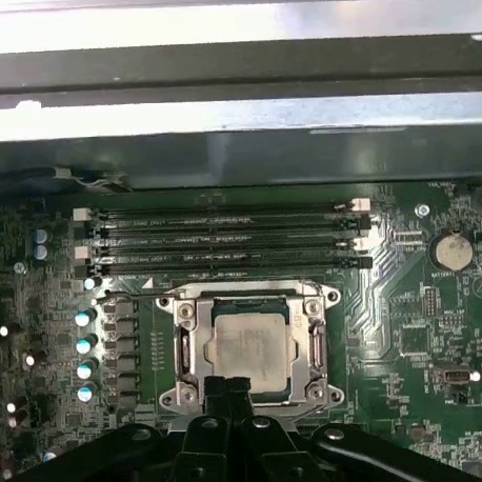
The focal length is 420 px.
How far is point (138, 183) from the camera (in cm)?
22.8
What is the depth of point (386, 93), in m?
0.086
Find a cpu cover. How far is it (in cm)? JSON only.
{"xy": [185, 345], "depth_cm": 23.0}
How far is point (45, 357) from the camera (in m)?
0.236
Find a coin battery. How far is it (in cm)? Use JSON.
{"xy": [450, 253], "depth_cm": 22.6}
